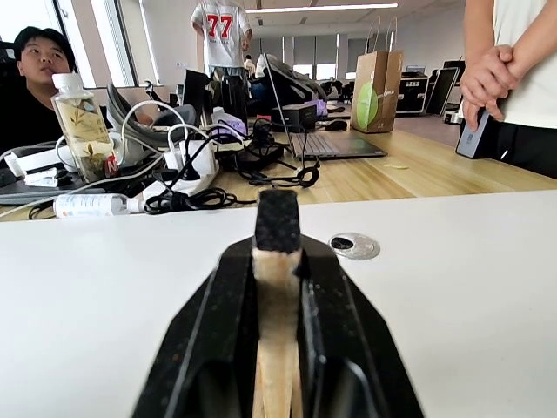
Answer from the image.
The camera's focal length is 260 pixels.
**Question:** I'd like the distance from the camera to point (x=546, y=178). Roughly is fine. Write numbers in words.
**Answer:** fifty-three centimetres

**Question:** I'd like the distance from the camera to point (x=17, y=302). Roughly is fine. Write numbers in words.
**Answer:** twenty-five centimetres

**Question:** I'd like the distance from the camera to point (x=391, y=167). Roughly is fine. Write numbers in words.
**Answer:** sixty-four centimetres

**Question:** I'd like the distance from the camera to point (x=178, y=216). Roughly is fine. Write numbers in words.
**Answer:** forty-one centimetres

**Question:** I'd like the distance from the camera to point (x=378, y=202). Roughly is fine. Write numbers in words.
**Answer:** forty-three centimetres

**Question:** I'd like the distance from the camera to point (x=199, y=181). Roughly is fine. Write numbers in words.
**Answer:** forty-nine centimetres

